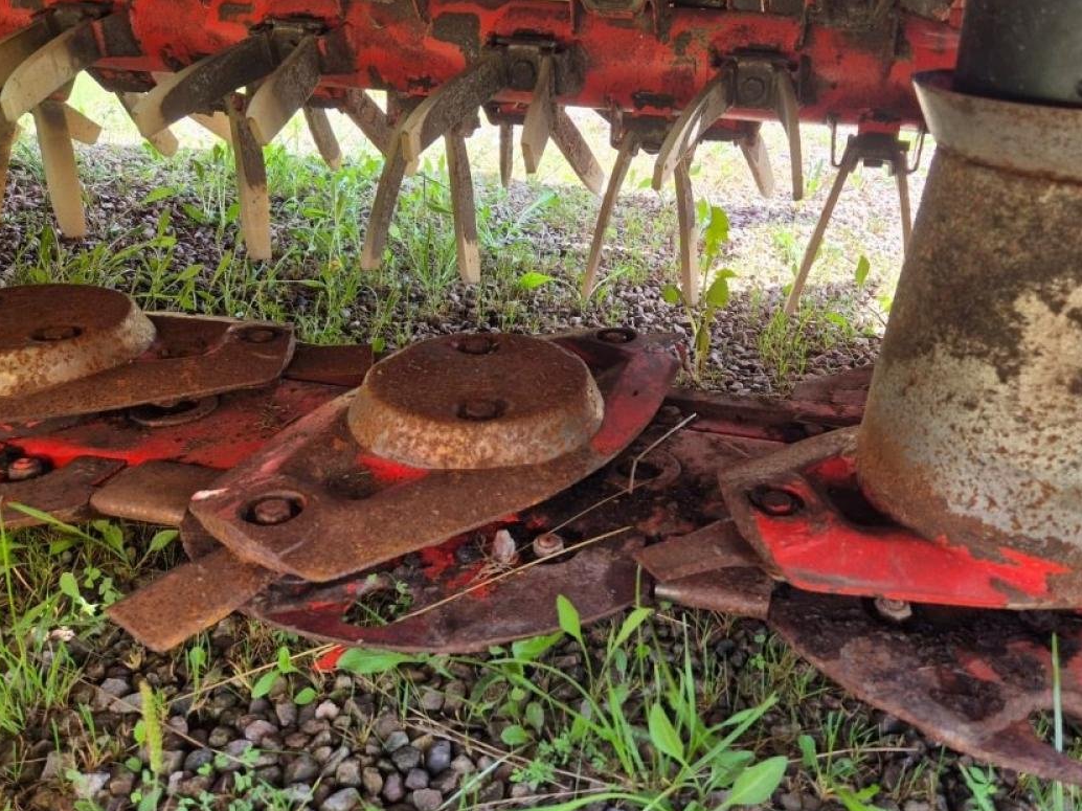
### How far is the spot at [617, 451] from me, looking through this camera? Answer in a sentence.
From the viewpoint of this photo, the spot at [617, 451] is 121 centimeters away.

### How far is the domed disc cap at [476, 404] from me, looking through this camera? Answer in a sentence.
From the viewpoint of this photo, the domed disc cap at [476, 404] is 118 centimeters away.

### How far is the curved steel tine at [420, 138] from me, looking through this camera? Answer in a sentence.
From the viewpoint of this photo, the curved steel tine at [420, 138] is 126 centimeters away.

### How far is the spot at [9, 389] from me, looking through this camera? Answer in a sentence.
From the viewpoint of this photo, the spot at [9, 389] is 124 centimeters away.

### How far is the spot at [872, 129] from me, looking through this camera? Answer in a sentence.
From the viewpoint of this photo, the spot at [872, 129] is 139 centimeters away.

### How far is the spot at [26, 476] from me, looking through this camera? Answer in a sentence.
From the viewpoint of this photo, the spot at [26, 476] is 122 centimeters away.

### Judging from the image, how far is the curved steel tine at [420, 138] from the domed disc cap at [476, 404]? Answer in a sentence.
The actual distance between the curved steel tine at [420, 138] and the domed disc cap at [476, 404] is close to 23 centimeters.

